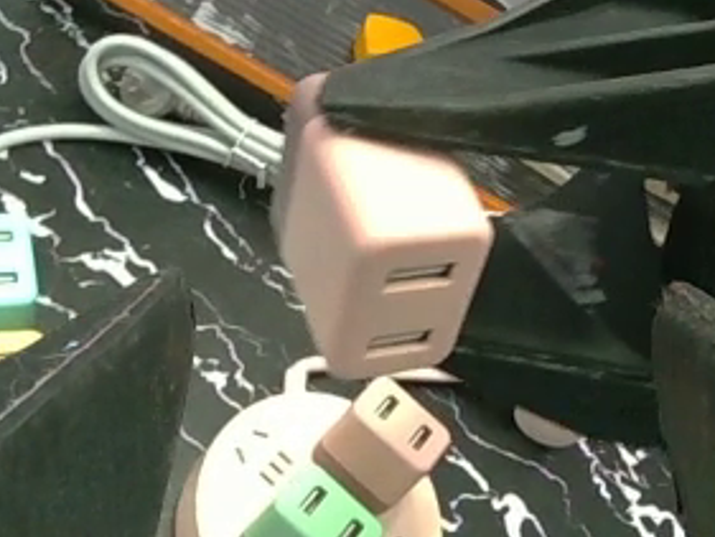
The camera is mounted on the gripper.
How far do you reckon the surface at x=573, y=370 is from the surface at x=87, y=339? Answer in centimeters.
11.3 cm
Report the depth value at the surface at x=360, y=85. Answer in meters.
0.177 m
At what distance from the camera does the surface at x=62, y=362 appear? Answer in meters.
0.113 m
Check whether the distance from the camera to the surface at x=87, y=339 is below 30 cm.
Yes
